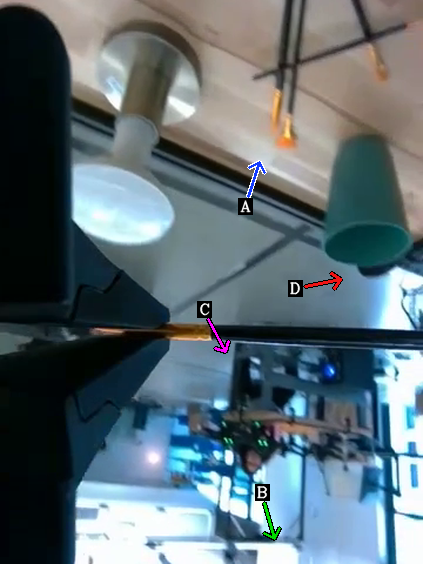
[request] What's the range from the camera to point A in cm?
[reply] 48 centimetres.
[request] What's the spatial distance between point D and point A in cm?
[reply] 229 centimetres.
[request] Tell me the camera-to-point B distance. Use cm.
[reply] 400 centimetres.
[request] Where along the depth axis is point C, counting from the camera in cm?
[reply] 422 centimetres.
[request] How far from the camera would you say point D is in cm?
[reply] 262 centimetres.
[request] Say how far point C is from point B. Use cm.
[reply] 210 centimetres.
